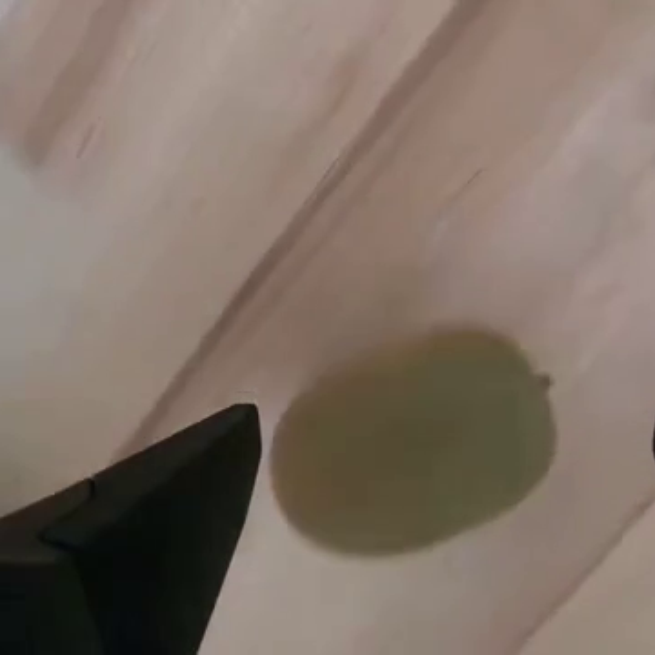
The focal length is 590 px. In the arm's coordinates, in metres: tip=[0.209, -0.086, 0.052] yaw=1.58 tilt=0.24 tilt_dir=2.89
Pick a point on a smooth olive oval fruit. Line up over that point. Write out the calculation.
Smooth olive oval fruit: at (413, 439)
Where the gripper would land: (430, 373)
Gap right in the picture ≈ -0.004 m
Gap up in the picture ≈ -0.020 m
Picture right, in the arm's axes = (cos(yaw), sin(yaw)) = (cos(1.58), sin(1.58)) = (-0.009, 1.000)
Picture up, in the arm's axes = (-sin(yaw), cos(yaw)) = (-1.000, -0.009)
Move = gap right * picture right + gap up * picture up = -0.004 * (-0.009, 1.000) + (-0.020) * (-1.000, -0.009) = (0.020, -0.004) m
Goal = tip + move = (0.209, -0.086) + (0.020, -0.004) = (0.229, -0.090) m
Length of the move = sqrt(0.020^2 + (-0.004)^2) = 0.02040 m
Lined up already (within 0.02 m)? 0.02040 >= 0.02, so no
